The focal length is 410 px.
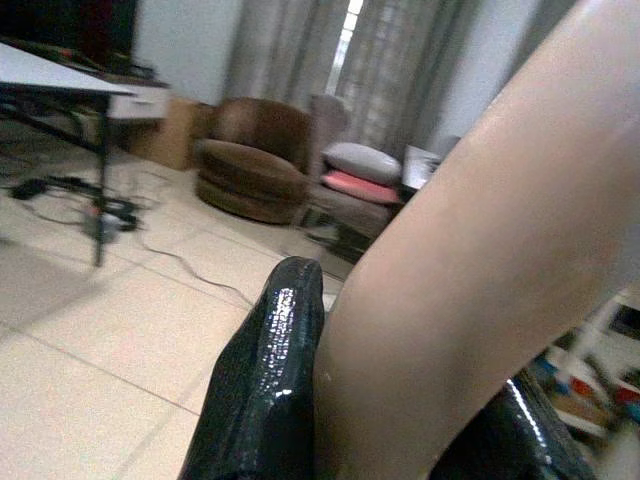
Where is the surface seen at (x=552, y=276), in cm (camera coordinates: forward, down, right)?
(5.2, 0.5, 3.0)

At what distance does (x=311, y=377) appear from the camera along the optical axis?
5.9 centimetres

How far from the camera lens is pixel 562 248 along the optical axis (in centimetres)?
5.1

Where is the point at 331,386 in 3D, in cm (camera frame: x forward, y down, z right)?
(5.9, 2.2, 0.2)

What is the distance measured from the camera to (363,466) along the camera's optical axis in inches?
2.44

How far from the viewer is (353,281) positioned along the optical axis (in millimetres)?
65

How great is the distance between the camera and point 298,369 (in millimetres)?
57

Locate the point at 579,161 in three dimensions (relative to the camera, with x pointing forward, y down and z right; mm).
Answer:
(48, -9, 31)

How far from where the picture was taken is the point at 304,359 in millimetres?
59

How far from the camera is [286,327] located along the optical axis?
64 millimetres

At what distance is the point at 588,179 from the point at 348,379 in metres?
0.040

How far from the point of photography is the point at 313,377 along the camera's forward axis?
5.9 centimetres

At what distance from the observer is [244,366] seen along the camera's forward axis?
0.189 ft
